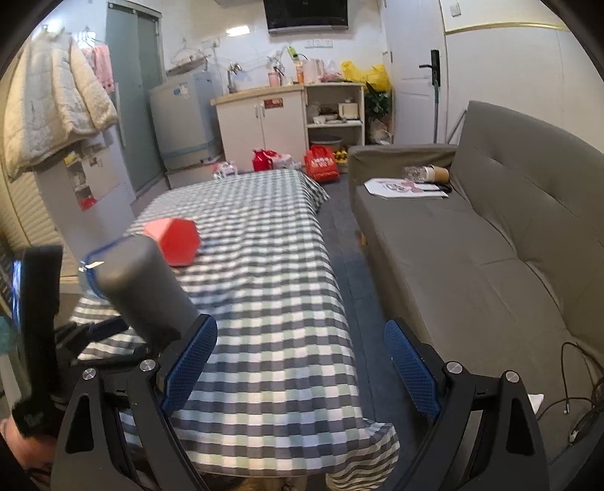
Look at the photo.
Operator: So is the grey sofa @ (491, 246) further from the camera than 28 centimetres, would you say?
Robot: Yes.
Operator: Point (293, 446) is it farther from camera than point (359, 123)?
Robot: No.
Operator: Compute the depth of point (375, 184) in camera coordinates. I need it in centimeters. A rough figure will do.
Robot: About 93 centimetres.
